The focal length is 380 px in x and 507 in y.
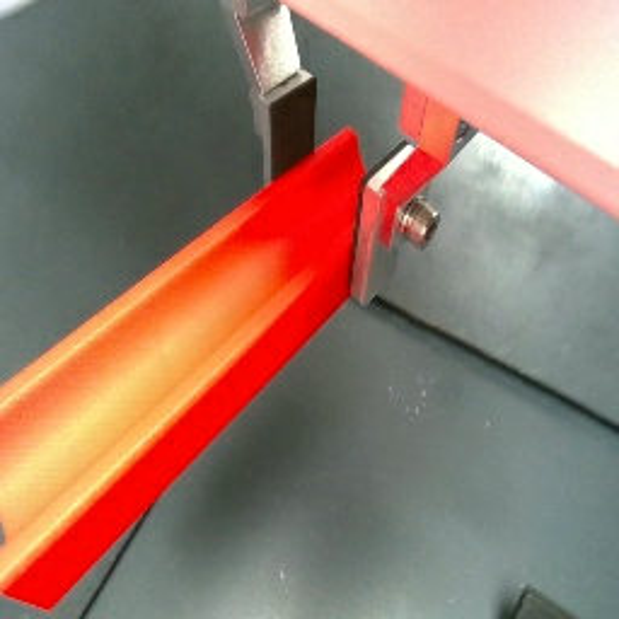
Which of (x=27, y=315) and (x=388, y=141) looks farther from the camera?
(x=388, y=141)

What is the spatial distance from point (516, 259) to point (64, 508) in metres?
0.291

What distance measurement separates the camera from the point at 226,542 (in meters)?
0.235

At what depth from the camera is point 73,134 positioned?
0.223 metres

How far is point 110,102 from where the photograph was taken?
237mm

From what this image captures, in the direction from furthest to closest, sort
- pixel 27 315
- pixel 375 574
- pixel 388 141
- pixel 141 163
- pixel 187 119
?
pixel 388 141 > pixel 187 119 > pixel 141 163 > pixel 375 574 > pixel 27 315

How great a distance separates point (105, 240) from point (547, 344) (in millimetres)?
306

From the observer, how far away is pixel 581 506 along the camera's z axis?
245mm

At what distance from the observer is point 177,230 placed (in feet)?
0.859

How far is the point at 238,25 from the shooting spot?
130 mm

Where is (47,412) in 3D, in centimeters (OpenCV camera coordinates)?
(-7.3, 2.2, 10.8)

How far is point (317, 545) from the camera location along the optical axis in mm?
235

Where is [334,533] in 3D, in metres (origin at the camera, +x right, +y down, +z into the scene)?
(0.021, 0.105, 0.238)

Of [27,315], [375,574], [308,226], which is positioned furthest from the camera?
[375,574]

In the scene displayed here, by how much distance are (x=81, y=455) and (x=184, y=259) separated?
0.181 feet

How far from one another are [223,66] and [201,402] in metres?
0.241

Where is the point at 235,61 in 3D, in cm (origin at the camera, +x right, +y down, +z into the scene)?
(-5.3, -15.1, 30.2)

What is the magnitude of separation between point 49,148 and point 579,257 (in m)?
0.345

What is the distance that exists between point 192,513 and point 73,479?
0.148 m

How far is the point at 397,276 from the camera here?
0.306 m

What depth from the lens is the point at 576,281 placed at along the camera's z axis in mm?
265

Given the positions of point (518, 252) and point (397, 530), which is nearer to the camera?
point (397, 530)

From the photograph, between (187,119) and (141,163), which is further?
(187,119)
